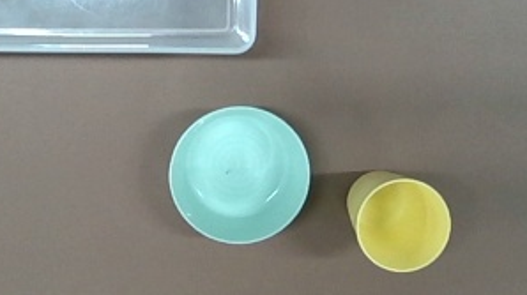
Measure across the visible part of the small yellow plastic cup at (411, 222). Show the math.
Actual size ≈ 8.1 cm
Opposite edges: (351, 222), (451, 222)
Apparent size = 451 − 351 = 100 px
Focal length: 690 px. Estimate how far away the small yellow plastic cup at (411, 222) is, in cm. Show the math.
Depth = focal length × actual size ÷ apparent size = 690 × 8.1 ÷ 100 = 55.9 cm
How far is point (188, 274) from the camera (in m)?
0.635
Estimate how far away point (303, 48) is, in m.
0.609
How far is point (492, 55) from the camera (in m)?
0.610
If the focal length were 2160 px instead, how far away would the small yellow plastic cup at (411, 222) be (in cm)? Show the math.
Depth = focal length × actual size ÷ apparent size = 2160 × 8.1 ÷ 100 = 175.0 cm
